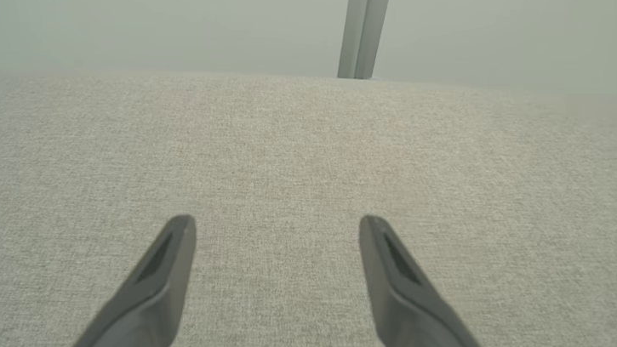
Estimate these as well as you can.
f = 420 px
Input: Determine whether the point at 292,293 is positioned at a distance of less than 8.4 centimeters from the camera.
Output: no
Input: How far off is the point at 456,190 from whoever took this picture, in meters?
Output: 0.286 meters
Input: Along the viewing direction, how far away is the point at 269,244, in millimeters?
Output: 228 millimeters
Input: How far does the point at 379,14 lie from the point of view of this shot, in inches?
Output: 30.0 inches
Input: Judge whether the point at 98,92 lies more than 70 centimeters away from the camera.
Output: no
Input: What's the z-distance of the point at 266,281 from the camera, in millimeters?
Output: 207 millimeters
